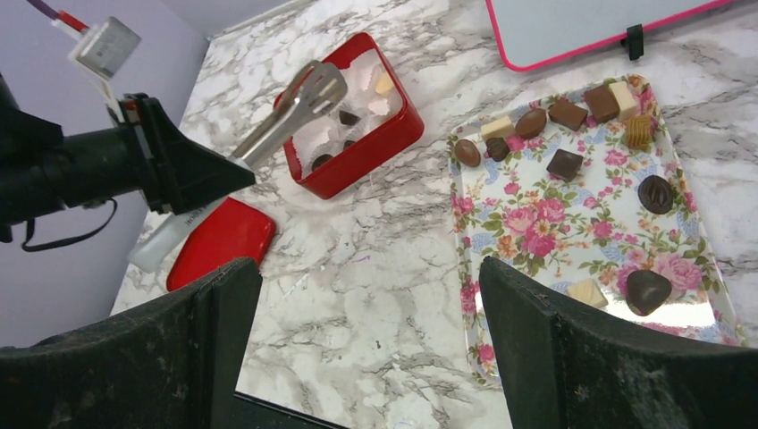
Q: What's the distance between the gripper's fingertips and the dark round seen at (656, 191)?
A: ~32.1 cm
Q: Figure out the distance from the fingertips to the brown chocolate seen at (567, 113).
A: ~35.4 cm
Q: Work out how far left or right the red box seen at (399, 133) is from the claw.
A: Right by 2.9 cm
Q: Along the line the hand is pointing, how far ahead of the fingertips does the red box seen at (399, 133) lie?
A: ~31.7 cm
